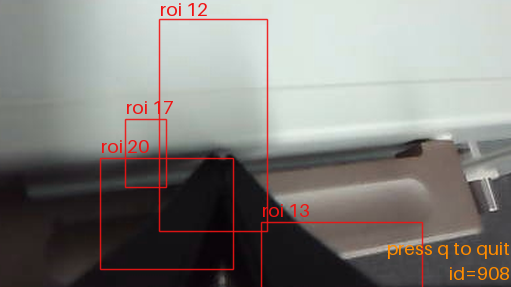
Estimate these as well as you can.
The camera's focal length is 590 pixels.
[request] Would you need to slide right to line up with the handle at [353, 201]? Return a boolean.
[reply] True
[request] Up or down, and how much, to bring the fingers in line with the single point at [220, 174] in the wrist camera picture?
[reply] 0.7cm up
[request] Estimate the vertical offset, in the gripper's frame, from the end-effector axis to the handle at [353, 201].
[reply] 1.7cm down
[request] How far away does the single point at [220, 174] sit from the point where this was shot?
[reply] 12.0cm
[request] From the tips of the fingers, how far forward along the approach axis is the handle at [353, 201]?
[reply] 2.4cm
